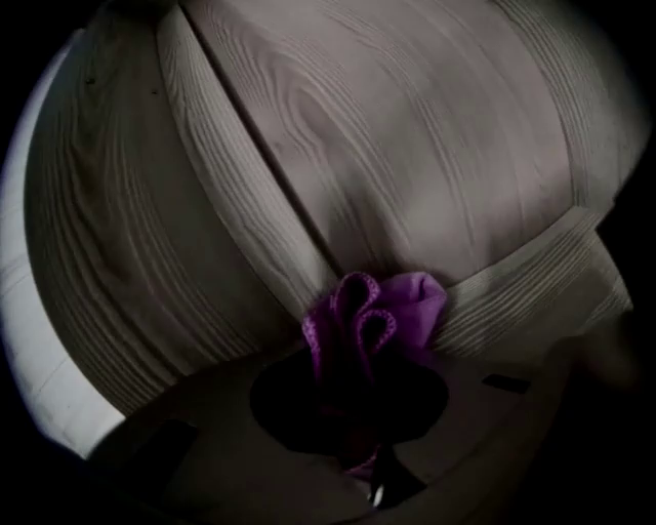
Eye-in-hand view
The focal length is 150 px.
From where the picture was taken, the bunched purple cloth near (374, 329) is about 9.5 centimeters away.
In camera coordinates, point (424, 182) has a depth of 8.0 centimeters.
The distance between the lens and point (448, 236) is 8.9 centimeters.
distance from point (424, 182) to the bunched purple cloth near (374, 329) is roughly 9.8 centimeters
